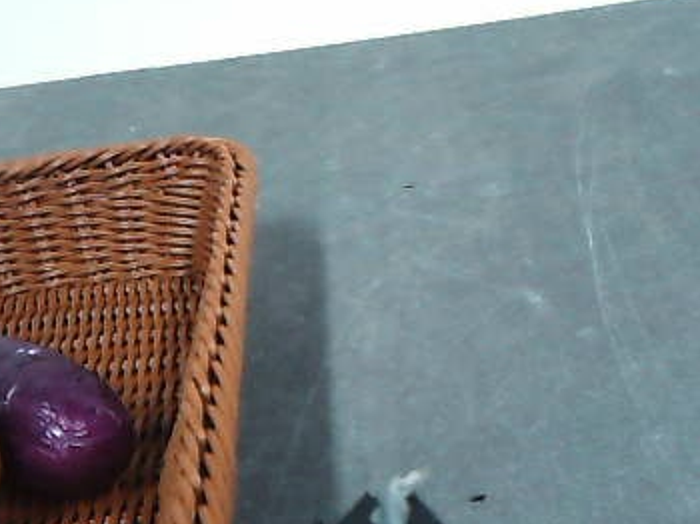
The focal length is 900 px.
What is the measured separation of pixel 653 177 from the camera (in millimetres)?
464

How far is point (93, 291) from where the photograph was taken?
0.415 m

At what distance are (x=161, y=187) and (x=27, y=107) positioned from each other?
0.330 m

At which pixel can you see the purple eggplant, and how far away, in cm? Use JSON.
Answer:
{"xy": [13, 395], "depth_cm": 27.9}

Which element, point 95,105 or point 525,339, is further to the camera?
point 95,105

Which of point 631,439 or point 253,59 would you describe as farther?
point 253,59

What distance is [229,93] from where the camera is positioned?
2.177ft

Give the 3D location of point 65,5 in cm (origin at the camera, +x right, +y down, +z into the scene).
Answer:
(-21.1, -19.0, 70.6)

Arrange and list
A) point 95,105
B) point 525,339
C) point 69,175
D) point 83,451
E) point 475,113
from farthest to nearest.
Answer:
point 95,105, point 475,113, point 69,175, point 525,339, point 83,451

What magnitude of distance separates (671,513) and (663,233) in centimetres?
17.7

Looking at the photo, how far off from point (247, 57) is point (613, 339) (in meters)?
0.458

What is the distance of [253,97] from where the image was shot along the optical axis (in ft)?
2.128

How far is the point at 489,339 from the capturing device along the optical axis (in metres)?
0.365

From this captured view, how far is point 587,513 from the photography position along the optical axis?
0.276 meters

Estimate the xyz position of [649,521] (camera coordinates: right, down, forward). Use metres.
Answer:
(0.093, 0.080, 0.270)

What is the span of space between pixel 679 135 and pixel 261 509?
333mm

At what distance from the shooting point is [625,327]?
0.359 meters

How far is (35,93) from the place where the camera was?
0.717m
